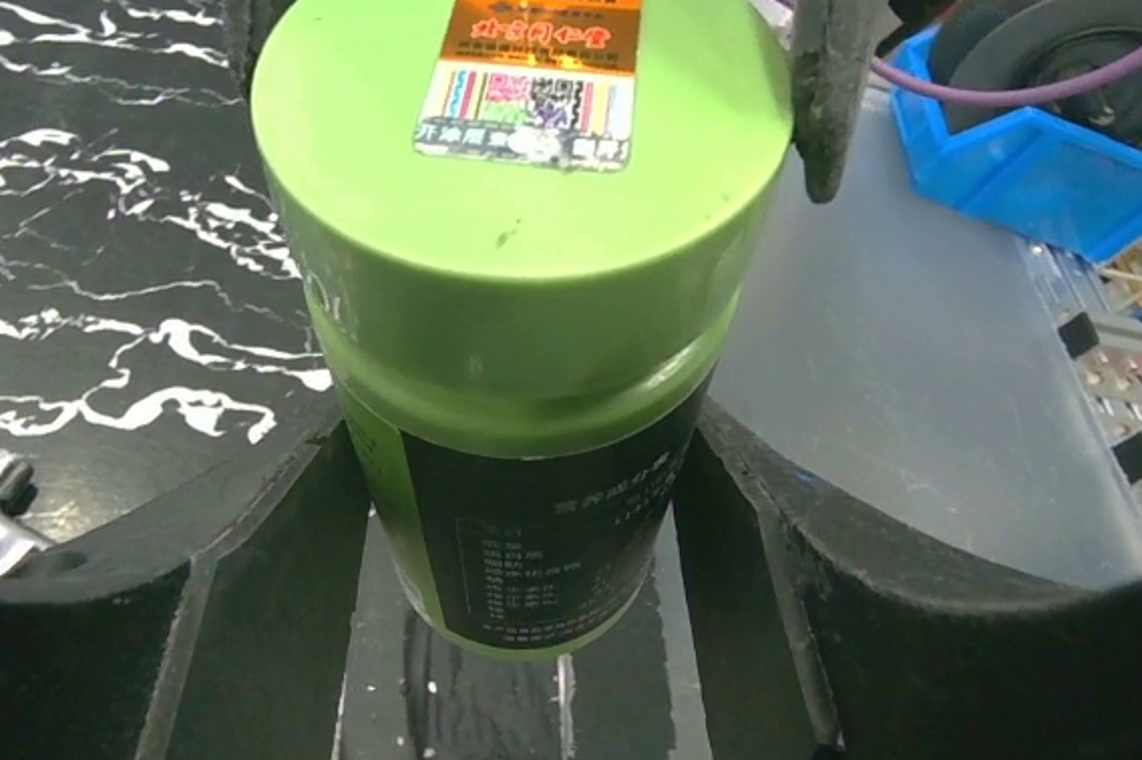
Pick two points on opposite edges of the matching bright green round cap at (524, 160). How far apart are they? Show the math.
True size ≈ 4.3 cm
Edges: (266, 160), (781, 160)
Apparent size = 781 - 266 = 515 px
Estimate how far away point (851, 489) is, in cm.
53.0
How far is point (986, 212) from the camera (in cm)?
74.6
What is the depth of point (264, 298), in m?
0.473
